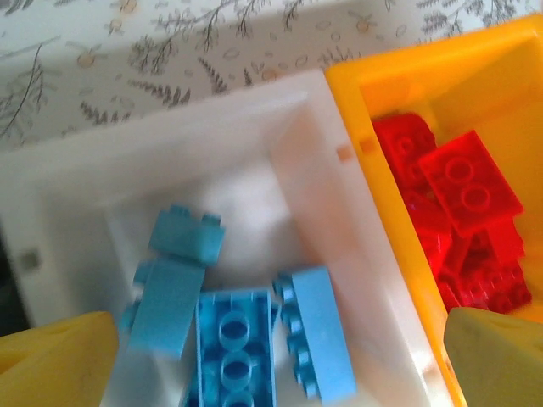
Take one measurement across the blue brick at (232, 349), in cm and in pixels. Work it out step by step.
Real size ≈ 3.1 cm
Endpoints: (197, 351), (272, 347)
Apparent size = √((272 − 197)² + (351 − 347)²) = 75 px
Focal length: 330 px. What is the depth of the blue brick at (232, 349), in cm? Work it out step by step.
Depth = focal length × real size / apparent size = 330 × 3.1 / 75 = 13.6 cm
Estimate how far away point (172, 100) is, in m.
0.194
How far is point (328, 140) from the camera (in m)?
0.125
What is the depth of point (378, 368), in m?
0.144
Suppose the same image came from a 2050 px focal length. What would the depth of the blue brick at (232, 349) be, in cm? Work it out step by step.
Depth = focal length × real size / apparent size = 2050 × 3.1 / 75 = 84.7 cm
